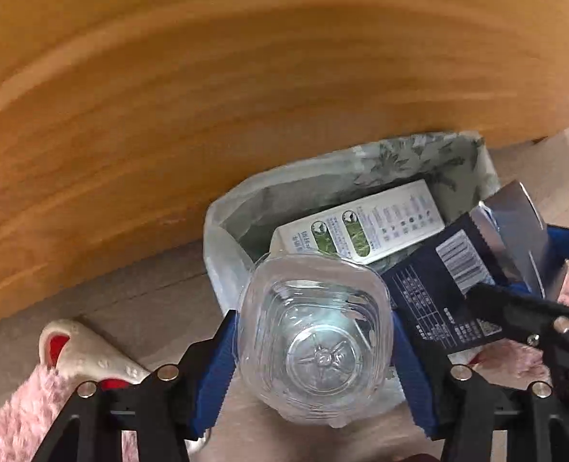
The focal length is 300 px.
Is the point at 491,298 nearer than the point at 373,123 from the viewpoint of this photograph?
Yes

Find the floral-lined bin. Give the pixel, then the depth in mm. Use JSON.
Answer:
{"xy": [413, 158], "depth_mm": 261}

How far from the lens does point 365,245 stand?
12.36 inches

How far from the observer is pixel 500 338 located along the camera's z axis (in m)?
0.096

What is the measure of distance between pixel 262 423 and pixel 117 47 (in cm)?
42.0

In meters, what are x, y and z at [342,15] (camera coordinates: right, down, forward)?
(0.021, -0.087, 0.094)

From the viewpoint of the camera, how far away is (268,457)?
329 mm

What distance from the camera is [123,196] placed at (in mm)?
167

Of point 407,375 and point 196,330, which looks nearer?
point 407,375

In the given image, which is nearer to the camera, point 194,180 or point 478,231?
point 478,231

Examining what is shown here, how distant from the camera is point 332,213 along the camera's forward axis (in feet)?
1.042

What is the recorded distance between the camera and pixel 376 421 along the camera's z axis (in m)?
0.353

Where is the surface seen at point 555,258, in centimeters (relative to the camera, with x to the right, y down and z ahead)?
(13.0, 1.2, 9.8)

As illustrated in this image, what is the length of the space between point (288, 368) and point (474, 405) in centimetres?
7.2

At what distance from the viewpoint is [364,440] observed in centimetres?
34.6

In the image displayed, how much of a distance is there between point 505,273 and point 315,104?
0.126m

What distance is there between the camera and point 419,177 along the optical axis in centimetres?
33.7

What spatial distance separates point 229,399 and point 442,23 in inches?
17.19
